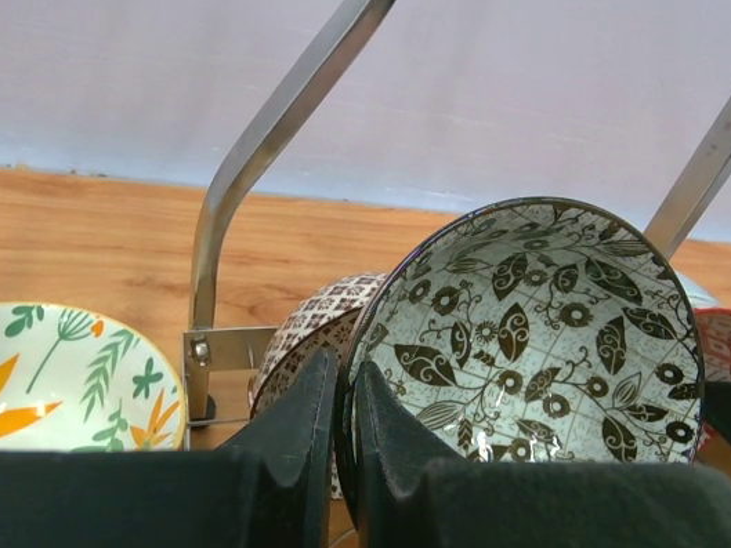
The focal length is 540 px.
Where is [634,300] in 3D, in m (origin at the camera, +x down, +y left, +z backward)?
(0.008, -0.086, -0.173)

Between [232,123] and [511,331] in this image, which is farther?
[232,123]

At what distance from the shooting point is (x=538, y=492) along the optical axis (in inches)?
1.32

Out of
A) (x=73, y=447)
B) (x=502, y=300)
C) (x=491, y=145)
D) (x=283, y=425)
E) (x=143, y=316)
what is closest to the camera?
(x=283, y=425)

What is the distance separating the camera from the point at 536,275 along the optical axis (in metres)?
0.182

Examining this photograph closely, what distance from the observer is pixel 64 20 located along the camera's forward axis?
0.402 meters

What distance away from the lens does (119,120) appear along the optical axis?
0.460m

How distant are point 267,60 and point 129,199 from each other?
0.162m

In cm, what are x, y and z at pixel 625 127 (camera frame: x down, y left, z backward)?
(-15.0, -26.6, -56.5)

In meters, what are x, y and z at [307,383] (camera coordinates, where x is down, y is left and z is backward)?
(0.024, 0.013, -0.118)

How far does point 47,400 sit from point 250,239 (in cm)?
23.0

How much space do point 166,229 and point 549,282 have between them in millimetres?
328

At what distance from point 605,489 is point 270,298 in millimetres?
368

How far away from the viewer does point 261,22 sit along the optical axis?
0.434m

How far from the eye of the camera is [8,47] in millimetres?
406

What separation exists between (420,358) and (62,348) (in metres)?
0.160

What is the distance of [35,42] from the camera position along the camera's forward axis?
16.05 inches

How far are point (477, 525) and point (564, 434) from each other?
0.170 metres

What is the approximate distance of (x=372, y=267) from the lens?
1.487 feet

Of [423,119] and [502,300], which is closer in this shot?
[502,300]

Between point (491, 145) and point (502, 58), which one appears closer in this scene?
point (502, 58)

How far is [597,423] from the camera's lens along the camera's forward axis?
0.181 meters

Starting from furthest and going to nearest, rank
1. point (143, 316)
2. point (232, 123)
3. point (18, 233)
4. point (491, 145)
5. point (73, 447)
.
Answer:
point (491, 145) → point (232, 123) → point (18, 233) → point (143, 316) → point (73, 447)
